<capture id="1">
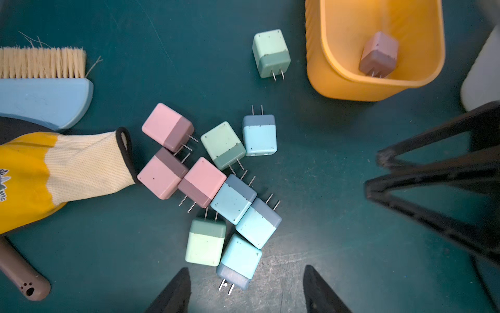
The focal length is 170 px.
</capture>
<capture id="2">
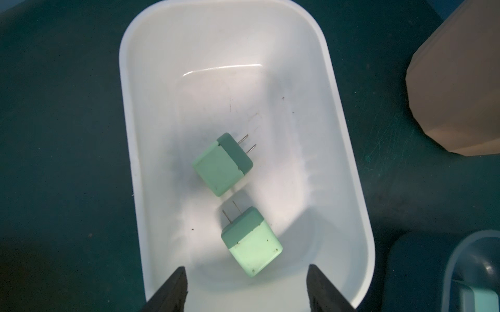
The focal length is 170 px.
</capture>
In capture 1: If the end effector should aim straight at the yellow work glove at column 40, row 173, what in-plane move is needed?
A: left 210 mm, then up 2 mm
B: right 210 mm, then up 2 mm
A

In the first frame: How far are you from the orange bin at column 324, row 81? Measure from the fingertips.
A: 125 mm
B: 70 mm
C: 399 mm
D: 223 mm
D

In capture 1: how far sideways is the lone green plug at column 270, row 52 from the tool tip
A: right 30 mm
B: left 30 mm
A

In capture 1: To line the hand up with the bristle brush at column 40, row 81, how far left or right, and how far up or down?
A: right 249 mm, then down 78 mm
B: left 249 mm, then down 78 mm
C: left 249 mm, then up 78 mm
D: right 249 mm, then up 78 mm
C

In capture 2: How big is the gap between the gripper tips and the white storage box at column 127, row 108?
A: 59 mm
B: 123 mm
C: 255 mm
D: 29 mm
B

